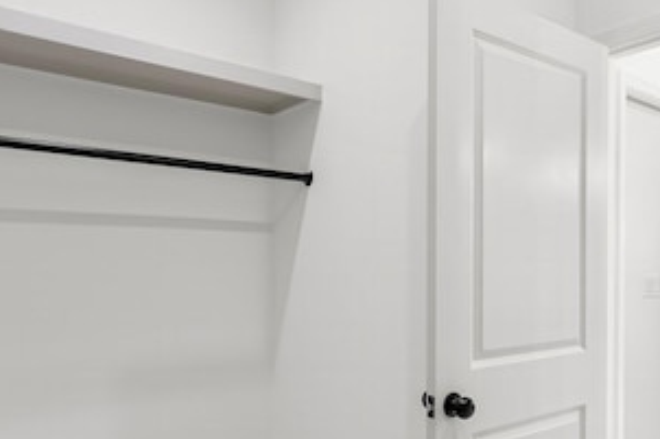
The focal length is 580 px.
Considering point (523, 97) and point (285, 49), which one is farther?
point (285, 49)

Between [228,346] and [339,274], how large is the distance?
0.68 metres

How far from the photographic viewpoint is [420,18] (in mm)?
2016

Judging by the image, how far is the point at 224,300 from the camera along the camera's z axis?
2.62 meters

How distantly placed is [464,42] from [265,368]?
176cm

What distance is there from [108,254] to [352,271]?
97 cm

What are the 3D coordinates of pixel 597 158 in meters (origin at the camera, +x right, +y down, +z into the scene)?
(0.91, -0.20, 1.91)

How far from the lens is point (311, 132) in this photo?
253 cm

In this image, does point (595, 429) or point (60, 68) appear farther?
point (60, 68)

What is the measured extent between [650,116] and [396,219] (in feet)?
6.46

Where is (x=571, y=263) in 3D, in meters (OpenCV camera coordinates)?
(0.78, 0.14, 1.81)

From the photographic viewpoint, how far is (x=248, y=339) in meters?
2.68

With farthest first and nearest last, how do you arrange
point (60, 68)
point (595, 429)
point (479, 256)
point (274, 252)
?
point (274, 252)
point (60, 68)
point (595, 429)
point (479, 256)

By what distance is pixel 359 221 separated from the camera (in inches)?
87.4

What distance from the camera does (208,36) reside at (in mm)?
2696

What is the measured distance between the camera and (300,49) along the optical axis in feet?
8.68

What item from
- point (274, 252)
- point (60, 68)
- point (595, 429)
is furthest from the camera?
point (274, 252)

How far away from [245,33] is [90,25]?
26.0 inches

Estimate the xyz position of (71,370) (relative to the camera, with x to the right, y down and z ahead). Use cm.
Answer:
(-97, 58, 226)

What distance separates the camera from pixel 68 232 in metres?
2.30

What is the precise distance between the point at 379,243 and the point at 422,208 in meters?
0.25

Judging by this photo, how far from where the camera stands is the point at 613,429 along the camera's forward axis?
2.19m

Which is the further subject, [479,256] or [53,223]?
[53,223]
